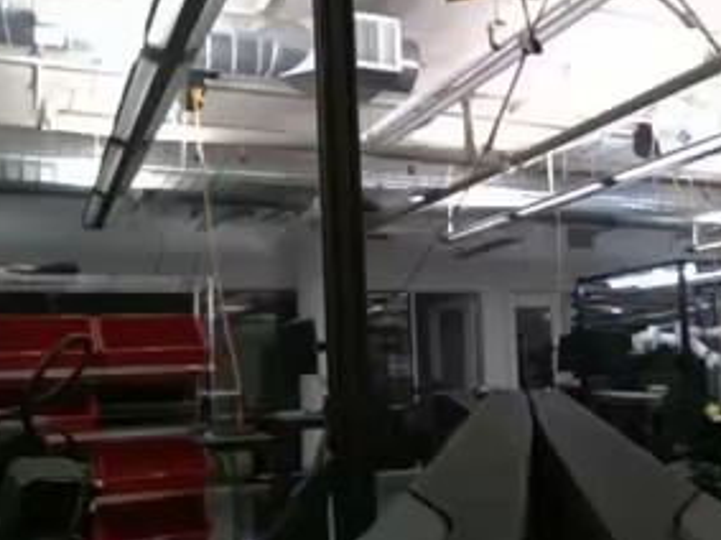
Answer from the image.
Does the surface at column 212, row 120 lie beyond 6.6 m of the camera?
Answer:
Nope
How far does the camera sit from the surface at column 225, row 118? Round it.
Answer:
The camera is separated from the surface at column 225, row 118 by 4.8 m.
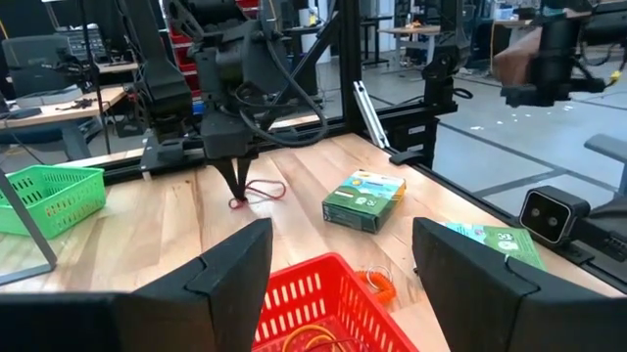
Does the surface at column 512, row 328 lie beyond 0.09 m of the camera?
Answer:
Nope
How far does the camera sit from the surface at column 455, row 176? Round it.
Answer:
The camera is separated from the surface at column 455, row 176 by 2.3 m.
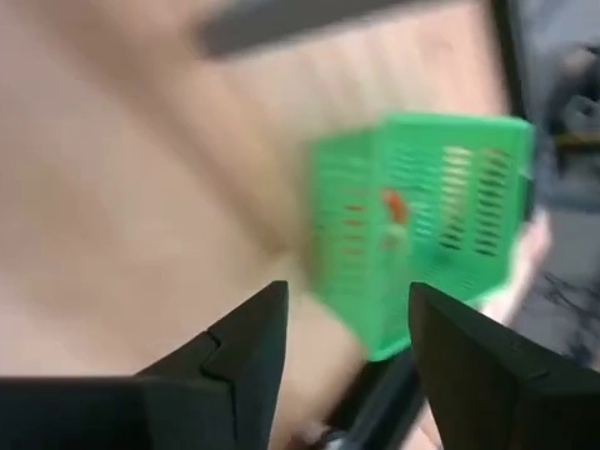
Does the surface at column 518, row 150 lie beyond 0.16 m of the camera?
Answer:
Yep
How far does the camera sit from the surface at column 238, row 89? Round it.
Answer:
The camera is separated from the surface at column 238, row 89 by 0.2 m.
